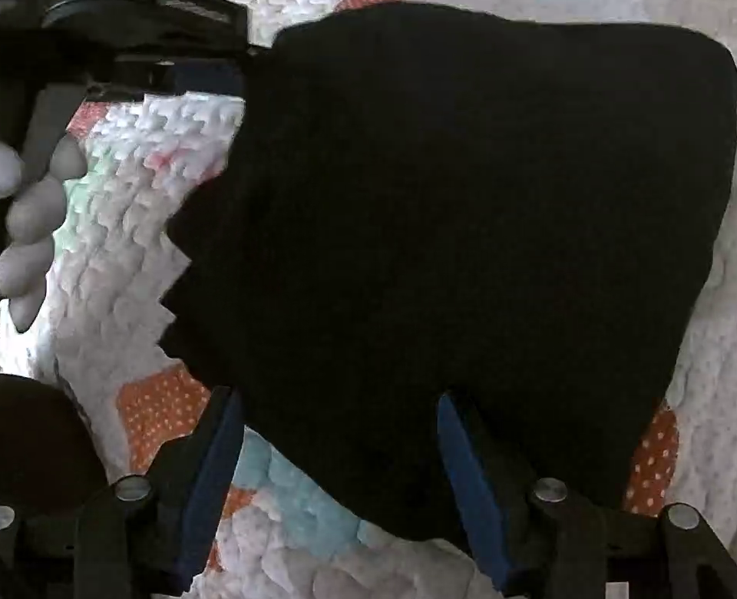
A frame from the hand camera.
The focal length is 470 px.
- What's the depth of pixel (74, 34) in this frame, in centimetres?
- 11.2 centimetres
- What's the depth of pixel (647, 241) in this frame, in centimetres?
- 12.3 centimetres
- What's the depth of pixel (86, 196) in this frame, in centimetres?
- 28.0 centimetres
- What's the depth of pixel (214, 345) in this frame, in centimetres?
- 17.6 centimetres
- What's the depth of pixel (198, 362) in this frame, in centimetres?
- 18.0 centimetres
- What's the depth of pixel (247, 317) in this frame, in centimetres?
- 16.9 centimetres
